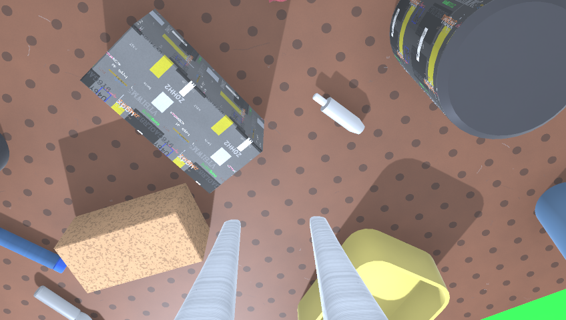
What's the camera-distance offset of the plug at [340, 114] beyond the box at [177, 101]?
The plug at [340, 114] is 5.0 centimetres farther back.
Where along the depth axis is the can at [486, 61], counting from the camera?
Depth: 21.0 centimetres.
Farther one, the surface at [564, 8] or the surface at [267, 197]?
The surface at [267, 197] is more distant.
